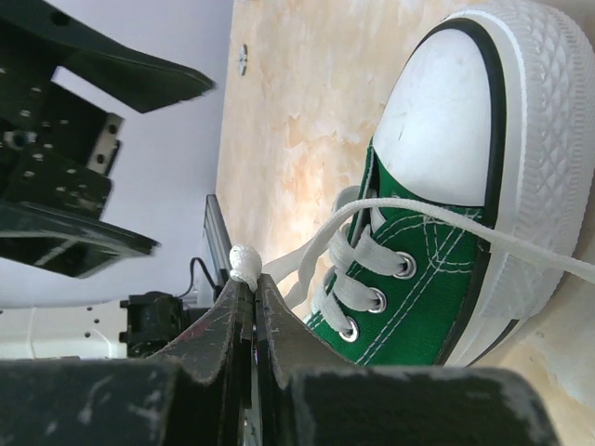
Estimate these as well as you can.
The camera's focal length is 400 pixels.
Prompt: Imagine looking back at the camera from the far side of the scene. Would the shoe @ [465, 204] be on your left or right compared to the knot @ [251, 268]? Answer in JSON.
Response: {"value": "left"}

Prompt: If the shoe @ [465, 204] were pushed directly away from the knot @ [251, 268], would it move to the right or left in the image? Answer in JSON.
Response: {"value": "right"}

